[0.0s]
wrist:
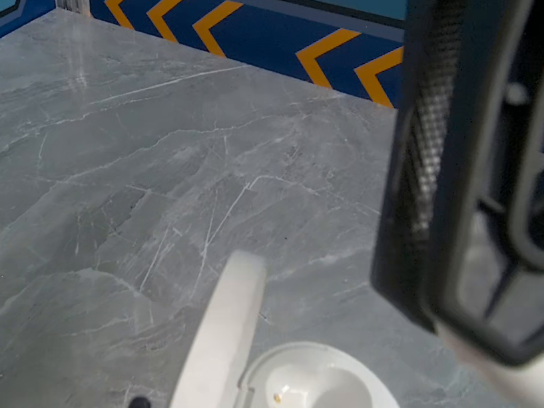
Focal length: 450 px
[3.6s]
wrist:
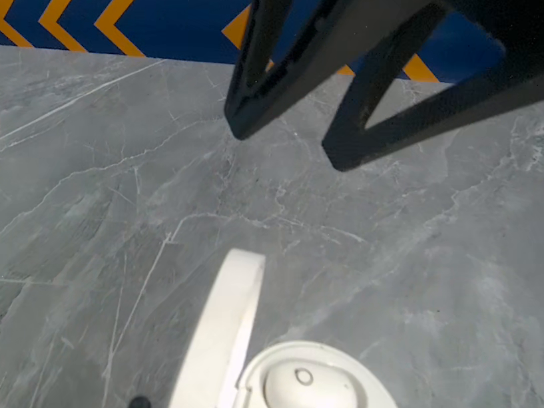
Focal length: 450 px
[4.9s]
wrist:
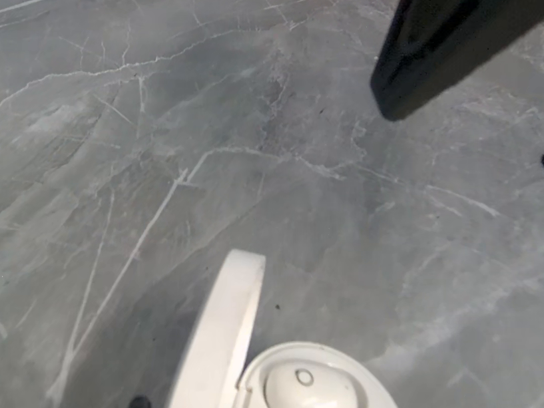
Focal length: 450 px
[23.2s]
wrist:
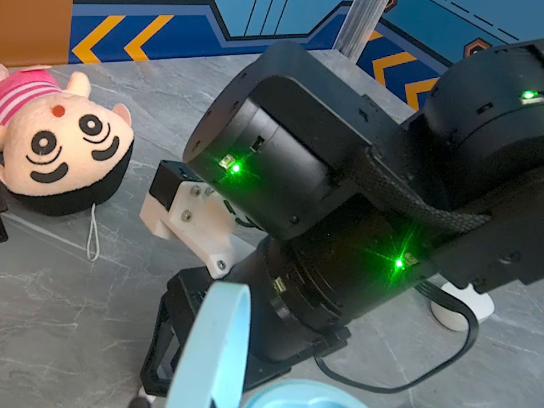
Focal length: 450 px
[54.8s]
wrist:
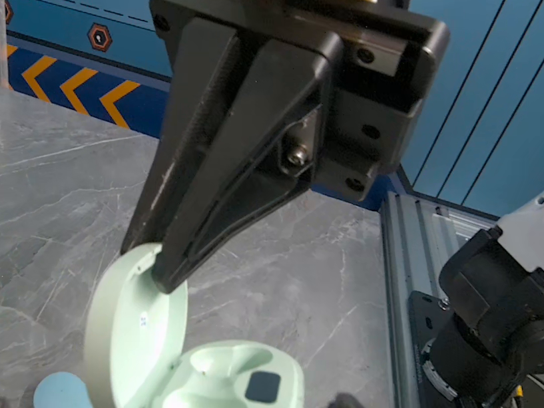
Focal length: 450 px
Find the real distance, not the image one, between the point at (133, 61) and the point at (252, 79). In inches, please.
25.4 inches
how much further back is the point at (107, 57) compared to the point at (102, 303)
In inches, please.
23.6 inches
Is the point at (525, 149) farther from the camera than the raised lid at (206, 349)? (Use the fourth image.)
yep
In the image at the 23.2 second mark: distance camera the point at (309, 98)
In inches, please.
7.0 inches
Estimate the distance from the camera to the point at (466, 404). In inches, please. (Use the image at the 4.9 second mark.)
6.0 inches
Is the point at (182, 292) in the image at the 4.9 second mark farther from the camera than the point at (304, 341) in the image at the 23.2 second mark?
nope
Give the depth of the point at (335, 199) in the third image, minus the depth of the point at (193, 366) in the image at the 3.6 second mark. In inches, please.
4.5 inches
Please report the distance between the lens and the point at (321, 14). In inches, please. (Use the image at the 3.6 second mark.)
4.3 inches
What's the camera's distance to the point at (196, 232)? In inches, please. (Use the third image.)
6.9 inches
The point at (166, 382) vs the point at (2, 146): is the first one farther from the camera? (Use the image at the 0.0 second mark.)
nope
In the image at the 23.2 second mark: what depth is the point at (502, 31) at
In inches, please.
31.0 inches
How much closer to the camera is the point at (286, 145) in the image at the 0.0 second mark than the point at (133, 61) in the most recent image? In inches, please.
8.3 inches
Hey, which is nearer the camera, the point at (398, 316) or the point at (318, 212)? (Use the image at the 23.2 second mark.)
the point at (318, 212)
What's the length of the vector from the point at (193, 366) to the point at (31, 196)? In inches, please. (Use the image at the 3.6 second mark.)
11.5 inches
